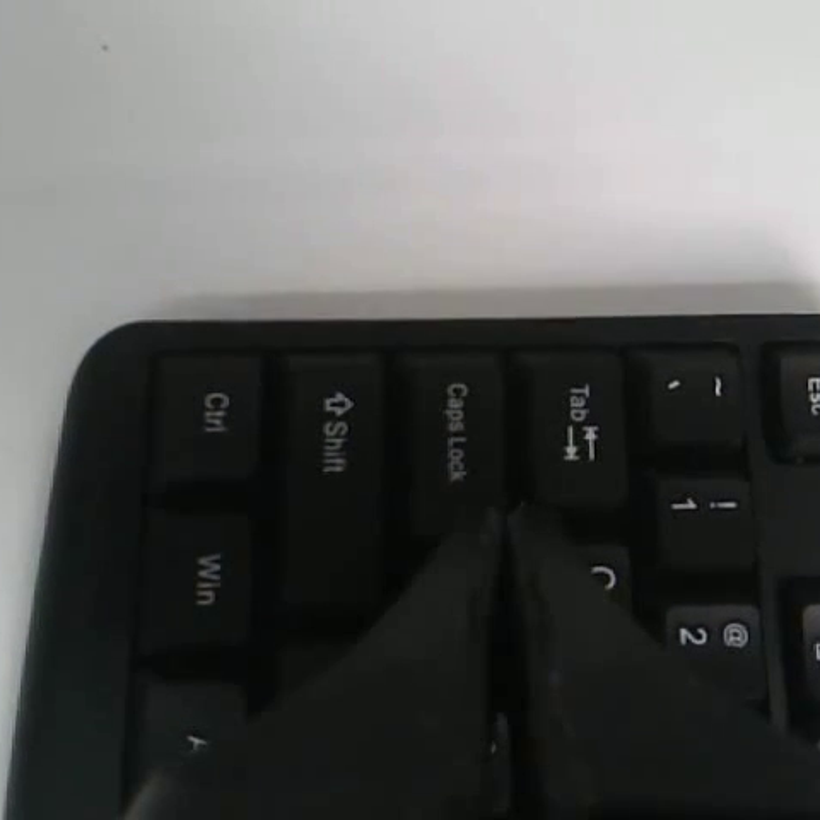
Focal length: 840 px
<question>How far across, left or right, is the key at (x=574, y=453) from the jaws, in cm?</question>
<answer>1.1 cm right.</answer>
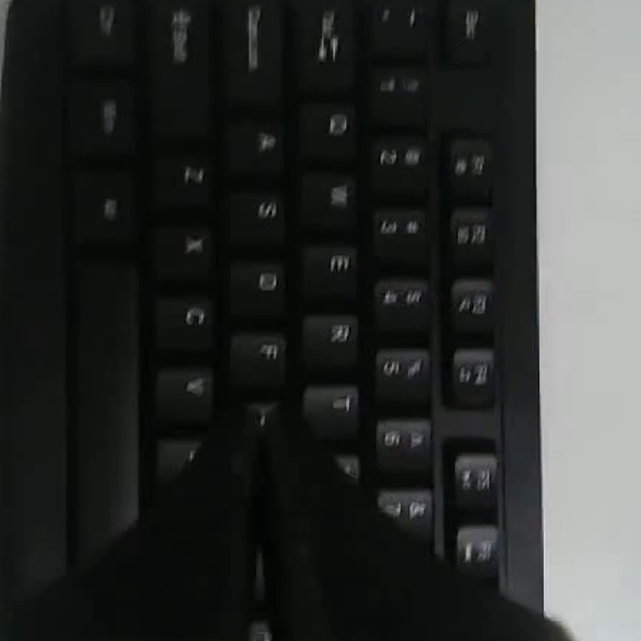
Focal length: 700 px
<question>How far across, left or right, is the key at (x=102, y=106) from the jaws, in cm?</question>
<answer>3.9 cm left.</answer>
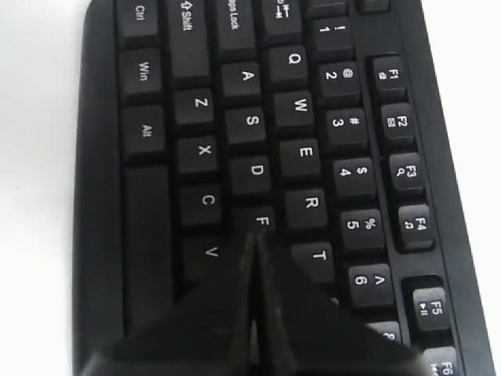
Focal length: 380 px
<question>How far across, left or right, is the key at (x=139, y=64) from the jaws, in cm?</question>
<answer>4.4 cm left.</answer>
